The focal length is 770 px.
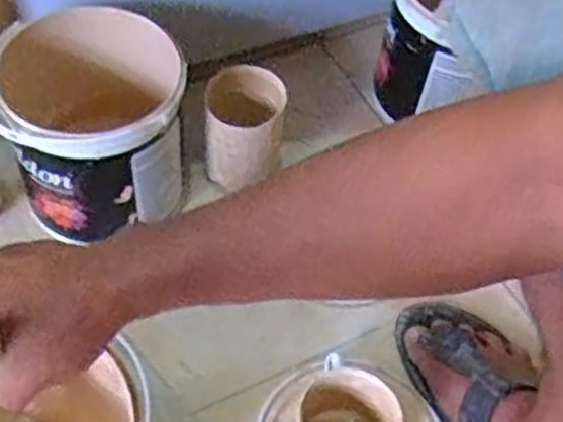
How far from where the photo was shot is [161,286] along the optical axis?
16.22 inches

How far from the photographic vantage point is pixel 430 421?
72.6 cm

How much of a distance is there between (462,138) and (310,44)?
2.289ft

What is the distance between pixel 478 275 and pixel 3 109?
1.576 feet

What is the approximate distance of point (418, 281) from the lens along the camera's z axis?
38.2 centimetres

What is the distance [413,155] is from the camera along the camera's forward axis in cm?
36.8

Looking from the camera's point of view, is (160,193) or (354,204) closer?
(354,204)

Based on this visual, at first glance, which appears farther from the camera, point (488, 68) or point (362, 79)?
point (362, 79)

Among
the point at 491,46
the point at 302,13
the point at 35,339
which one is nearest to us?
the point at 35,339

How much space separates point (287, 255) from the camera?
39.1 centimetres

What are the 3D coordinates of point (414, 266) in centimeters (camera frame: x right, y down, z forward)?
(6.5, 2.7, 37.6)

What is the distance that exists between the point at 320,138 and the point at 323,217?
0.58 m

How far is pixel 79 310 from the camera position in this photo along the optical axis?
417mm

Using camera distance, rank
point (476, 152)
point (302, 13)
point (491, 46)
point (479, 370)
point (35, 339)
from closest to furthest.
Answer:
point (476, 152) < point (35, 339) < point (491, 46) < point (479, 370) < point (302, 13)

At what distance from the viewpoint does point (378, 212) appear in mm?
369

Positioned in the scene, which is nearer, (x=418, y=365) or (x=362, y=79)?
(x=418, y=365)

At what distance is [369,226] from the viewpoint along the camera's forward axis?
373 mm

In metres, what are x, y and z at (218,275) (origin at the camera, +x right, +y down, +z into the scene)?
(-0.033, 0.034, 0.404)

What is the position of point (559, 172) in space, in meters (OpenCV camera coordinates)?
(0.118, -0.016, 0.328)

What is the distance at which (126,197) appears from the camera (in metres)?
0.75

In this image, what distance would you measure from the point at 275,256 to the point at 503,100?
0.14 meters

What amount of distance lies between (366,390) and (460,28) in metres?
0.32

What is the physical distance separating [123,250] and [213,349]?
36.8 centimetres
